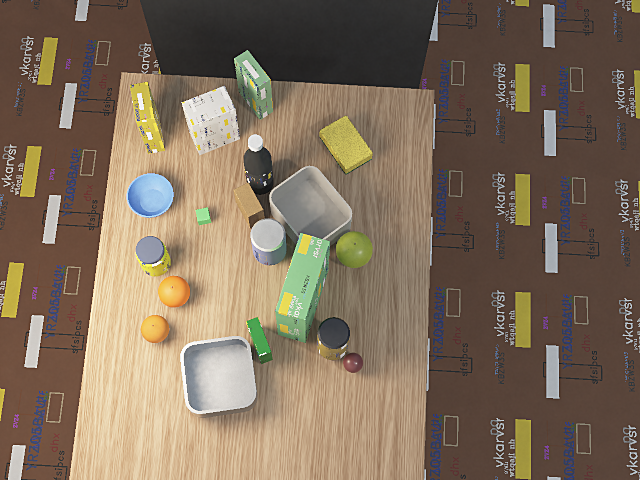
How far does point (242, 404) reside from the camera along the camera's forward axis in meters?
2.218

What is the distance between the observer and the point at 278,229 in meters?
2.226

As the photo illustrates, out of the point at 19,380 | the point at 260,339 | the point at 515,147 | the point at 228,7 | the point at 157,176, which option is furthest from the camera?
the point at 515,147

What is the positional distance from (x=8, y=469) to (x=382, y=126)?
138.7 centimetres

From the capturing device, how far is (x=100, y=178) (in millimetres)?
3116

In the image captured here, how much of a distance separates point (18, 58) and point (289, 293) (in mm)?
1584

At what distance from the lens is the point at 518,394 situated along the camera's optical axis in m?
2.929

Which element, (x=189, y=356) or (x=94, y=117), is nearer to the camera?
(x=189, y=356)

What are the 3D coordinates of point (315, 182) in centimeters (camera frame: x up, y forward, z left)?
(12.9, 237.4, 1.0)

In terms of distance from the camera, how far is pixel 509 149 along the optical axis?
315.7 centimetres

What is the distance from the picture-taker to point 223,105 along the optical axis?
7.405ft

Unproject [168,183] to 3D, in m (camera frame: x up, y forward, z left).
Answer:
(0.125, 2.333, 0.334)

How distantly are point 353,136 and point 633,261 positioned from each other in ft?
3.646

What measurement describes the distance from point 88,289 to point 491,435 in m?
1.200

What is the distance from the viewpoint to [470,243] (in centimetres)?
306.4

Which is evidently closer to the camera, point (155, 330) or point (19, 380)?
point (155, 330)

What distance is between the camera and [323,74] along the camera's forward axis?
3.014m
